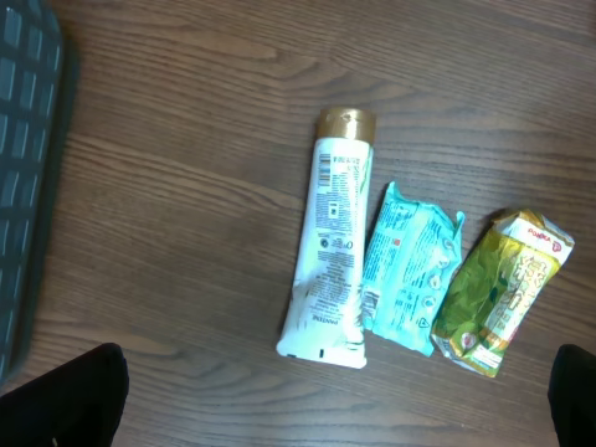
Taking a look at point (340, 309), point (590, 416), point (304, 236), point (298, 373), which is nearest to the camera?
point (590, 416)

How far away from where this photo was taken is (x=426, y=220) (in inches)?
13.02

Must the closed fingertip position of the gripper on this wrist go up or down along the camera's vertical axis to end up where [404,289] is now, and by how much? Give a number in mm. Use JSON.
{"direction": "down", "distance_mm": 22}

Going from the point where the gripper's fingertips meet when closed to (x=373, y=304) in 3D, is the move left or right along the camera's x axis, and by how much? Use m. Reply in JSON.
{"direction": "right", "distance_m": 0.057}

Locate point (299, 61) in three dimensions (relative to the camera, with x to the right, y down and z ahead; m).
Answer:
(0.002, -0.147, 0.366)

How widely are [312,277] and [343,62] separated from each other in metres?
0.195

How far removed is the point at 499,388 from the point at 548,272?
0.128 meters

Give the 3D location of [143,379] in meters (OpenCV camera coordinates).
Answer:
(-0.140, 0.142, 0.379)

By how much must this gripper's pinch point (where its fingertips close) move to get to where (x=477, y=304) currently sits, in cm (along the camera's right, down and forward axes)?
(14.1, 3.3, 22.5)

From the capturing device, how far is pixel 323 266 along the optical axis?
1.099ft

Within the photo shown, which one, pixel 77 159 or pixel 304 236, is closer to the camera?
pixel 304 236

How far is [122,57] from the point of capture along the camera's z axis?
1.243 feet

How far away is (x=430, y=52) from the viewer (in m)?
0.357

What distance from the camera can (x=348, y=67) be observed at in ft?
1.190

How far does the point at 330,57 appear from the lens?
36.4cm

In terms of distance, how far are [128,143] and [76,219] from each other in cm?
8.4

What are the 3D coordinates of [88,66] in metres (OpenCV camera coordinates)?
(-0.189, -0.143, 0.381)

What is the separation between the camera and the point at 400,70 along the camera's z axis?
0.359m

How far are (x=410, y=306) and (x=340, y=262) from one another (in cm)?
7.1

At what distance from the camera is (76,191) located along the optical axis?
382mm

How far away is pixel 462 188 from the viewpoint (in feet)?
1.163

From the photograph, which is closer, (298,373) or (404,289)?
(404,289)

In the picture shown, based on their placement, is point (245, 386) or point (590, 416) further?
point (245, 386)

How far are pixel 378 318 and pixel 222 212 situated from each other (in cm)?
16.6

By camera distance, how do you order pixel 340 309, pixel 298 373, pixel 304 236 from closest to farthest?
1. pixel 340 309
2. pixel 304 236
3. pixel 298 373

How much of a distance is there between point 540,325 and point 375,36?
30.4 centimetres

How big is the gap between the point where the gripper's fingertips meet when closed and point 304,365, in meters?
0.288
